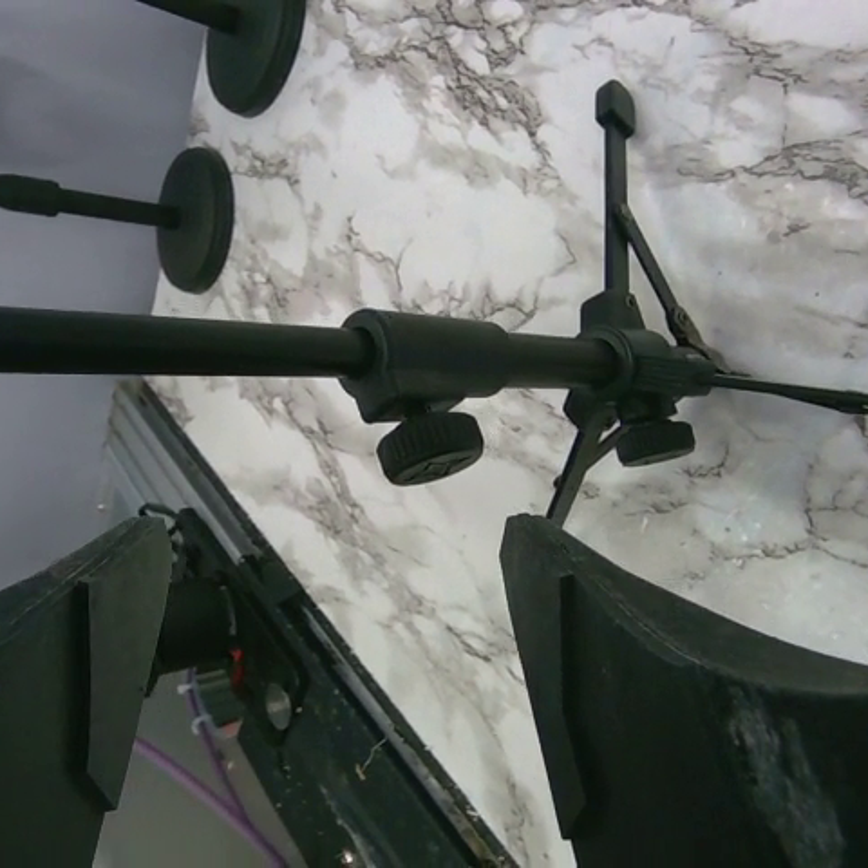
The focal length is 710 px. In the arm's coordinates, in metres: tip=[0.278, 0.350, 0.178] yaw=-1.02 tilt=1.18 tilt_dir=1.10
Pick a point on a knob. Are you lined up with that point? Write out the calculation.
Knob: at (429, 447)
Spot straight below the gripper: (709, 499)
Error right in the picture ≈ 0.007 m (measured in the arm's xy plane; from this camera angle, the point appears left of the landing spot)
Error up in the picture ≈ 0.018 m
Picture right, in the arm's axes = (cos(yaw), sin(yaw)) = (cos(-1.02), sin(-1.02)) = (0.523, -0.852)
Picture up, in the arm's axes = (-sin(yaw), cos(yaw)) = (0.852, 0.523)
Move = error right × picture right + error up × picture up = 0.007 × (0.523, -0.852) + 0.018 × (0.852, 0.523) = (0.019, 0.003) m
Goal = tip + move = (0.278, 0.350) + (0.019, 0.003) = (0.297, 0.353) m
Distance to move = √(0.019² + 0.003²) = 0.019 m
Lined up (within 0.02 m)? 0.019 < 0.02, so yes
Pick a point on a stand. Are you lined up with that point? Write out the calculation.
Stand: at (254, 35)
Spot straight below the gripper: (709, 499)
Error right in the picture ≈ -0.267 m
Error up in the picture ≈ 0.289 m
Picture right, in the arm's axes = (cos(yaw), sin(yaw)) = (cos(-1.02), sin(-1.02)) = (0.523, -0.852)
Picture up, in the arm's axes = (-sin(yaw), cos(yaw)) = (0.852, 0.523)
Move = error right × picture right + error up × picture up = -0.267 × (0.523, -0.852) + 0.289 × (0.852, 0.523) = (0.107, 0.379) m
Goal = tip + move = (0.278, 0.350) + (0.107, 0.379) = (0.385, 0.729) m
Distance to move = √(0.107² + 0.379²) = 0.394 m
Lined up (within 0.02 m)? 0.394 ≥ 0.02, so no
